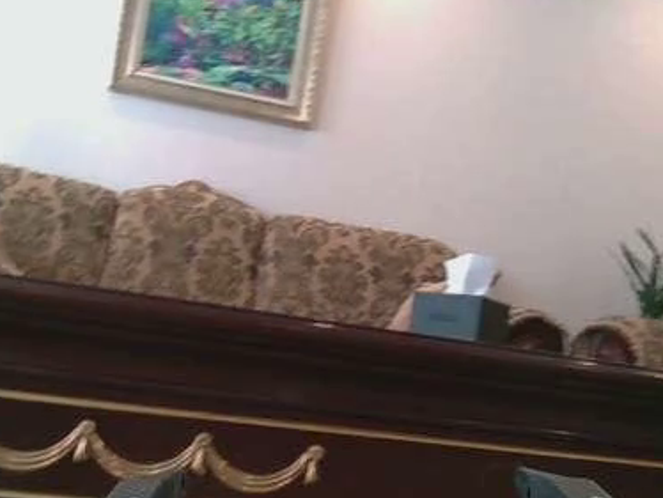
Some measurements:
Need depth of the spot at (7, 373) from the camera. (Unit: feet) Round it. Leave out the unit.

2

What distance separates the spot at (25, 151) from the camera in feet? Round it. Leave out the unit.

9

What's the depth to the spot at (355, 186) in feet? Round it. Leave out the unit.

9

